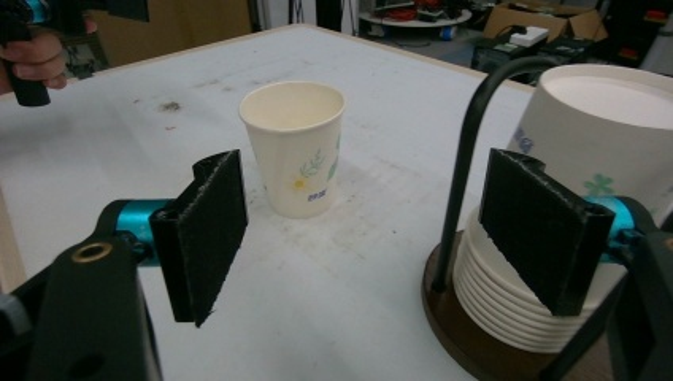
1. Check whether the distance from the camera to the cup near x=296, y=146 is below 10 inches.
Yes.
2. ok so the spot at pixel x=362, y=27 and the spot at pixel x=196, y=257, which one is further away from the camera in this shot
The spot at pixel x=362, y=27.
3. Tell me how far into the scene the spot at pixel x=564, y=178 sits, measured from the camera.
Around 4.4 inches.
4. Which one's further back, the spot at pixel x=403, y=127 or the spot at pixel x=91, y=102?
The spot at pixel x=91, y=102.
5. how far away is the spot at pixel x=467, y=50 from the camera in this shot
Around 104.3 inches.
